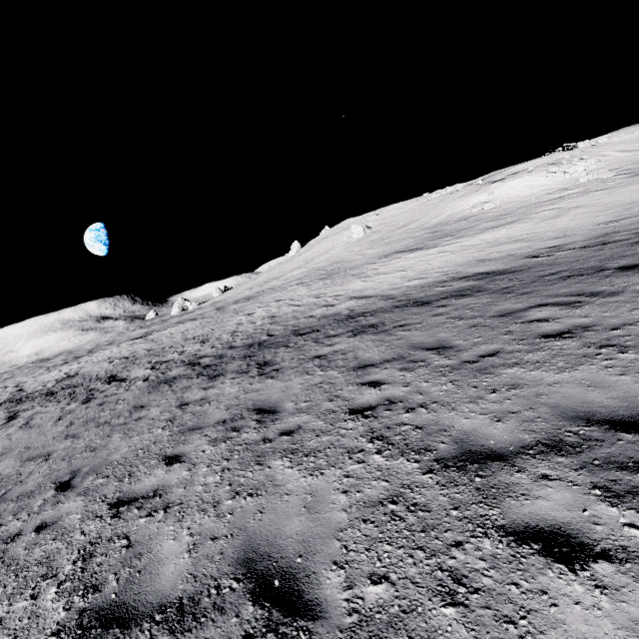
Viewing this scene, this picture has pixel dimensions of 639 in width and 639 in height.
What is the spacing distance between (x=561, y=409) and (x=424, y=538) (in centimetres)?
256

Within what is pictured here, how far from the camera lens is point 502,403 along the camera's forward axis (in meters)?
4.59

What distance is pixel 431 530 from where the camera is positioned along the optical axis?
300 cm

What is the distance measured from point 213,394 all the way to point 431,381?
243 inches

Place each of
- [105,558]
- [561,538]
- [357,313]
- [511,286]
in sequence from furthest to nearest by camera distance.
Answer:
[357,313] > [511,286] > [105,558] > [561,538]

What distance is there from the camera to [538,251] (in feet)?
50.6

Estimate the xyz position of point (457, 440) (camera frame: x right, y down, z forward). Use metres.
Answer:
(1.78, 1.56, 4.11)

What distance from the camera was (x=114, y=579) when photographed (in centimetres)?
359

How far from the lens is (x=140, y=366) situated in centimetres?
1856

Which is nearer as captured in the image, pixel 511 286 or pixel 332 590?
pixel 332 590

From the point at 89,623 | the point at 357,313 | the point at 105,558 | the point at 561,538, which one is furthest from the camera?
the point at 357,313

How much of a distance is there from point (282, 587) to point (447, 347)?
5.73 metres

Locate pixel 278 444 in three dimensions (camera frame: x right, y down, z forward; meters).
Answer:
(-0.70, 2.11, 5.38)

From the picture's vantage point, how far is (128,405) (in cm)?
1088

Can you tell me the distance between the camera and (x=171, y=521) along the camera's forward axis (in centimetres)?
427

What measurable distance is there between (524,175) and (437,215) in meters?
9.80

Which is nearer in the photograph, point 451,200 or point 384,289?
point 384,289

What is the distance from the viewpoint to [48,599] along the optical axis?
3.60 metres

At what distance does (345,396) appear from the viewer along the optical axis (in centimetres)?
638

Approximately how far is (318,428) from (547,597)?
11.9 feet

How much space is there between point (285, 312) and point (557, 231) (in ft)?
56.0

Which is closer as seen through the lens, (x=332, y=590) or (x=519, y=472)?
(x=332, y=590)

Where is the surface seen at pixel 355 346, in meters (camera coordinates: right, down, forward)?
(1.08, 0.82, 9.51)
